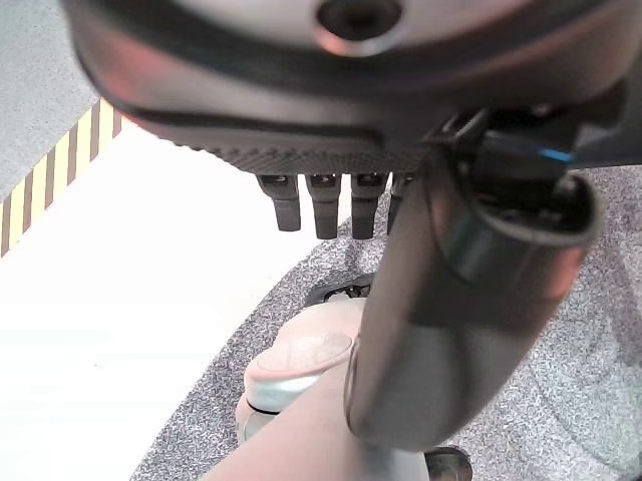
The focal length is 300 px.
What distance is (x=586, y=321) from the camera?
497mm

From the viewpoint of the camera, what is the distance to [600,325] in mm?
496

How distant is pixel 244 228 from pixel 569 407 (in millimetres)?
617

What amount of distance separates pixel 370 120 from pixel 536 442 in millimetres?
629

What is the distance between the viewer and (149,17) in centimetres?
3.9

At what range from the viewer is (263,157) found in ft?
0.26

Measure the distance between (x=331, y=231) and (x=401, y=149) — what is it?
0.14 m

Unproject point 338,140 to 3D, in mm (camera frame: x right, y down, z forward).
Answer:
(0, -23, 63)

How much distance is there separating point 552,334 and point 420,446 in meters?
0.51

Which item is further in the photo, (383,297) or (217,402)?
(217,402)

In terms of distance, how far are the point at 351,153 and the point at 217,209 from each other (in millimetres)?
521

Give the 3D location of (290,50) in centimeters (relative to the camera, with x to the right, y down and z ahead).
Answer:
(-0.7, -3.0, 4.4)

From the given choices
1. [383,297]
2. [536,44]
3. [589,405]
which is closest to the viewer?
[536,44]

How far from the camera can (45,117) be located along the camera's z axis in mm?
563

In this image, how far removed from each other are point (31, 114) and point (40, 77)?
0.07 meters

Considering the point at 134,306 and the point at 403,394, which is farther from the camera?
the point at 134,306

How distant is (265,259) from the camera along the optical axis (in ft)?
1.75

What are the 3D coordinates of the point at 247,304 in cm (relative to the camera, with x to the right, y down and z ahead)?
(-15.6, 9.0, 52.7)

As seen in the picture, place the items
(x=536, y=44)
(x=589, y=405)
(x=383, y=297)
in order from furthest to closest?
(x=589, y=405) → (x=383, y=297) → (x=536, y=44)

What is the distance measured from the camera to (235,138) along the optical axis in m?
0.06

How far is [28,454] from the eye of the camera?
513 millimetres

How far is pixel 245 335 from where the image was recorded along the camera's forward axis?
523mm
